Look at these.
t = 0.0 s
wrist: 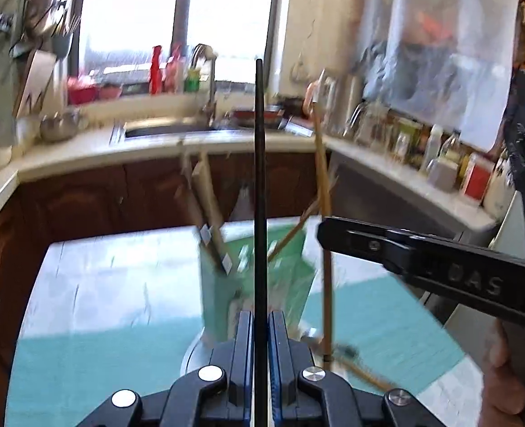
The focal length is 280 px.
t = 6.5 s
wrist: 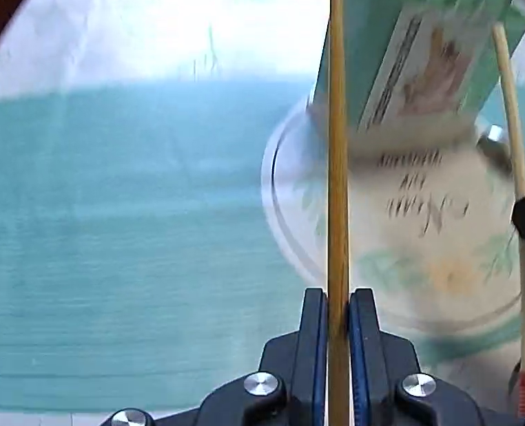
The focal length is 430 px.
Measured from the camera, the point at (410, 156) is 0.30 metres away.
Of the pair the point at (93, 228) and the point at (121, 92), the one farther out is the point at (121, 92).
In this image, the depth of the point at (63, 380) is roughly 0.21 metres.
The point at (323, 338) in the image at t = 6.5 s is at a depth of 0.10 metres.
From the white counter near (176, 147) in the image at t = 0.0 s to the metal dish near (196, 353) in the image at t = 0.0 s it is 0.69 metres.
